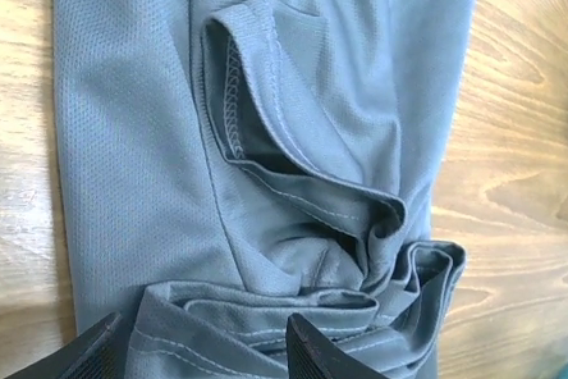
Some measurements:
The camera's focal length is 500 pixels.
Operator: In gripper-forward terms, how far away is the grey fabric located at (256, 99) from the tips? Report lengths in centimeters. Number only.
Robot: 7.5
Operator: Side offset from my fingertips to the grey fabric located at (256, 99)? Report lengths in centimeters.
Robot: 1.8 right
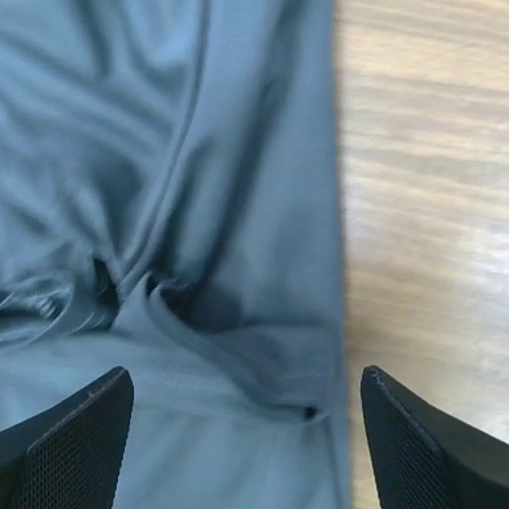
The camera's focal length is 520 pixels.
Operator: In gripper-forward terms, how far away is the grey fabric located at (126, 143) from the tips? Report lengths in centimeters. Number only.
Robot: 12.9
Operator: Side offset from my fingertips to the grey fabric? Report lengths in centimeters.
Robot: 5.6 left
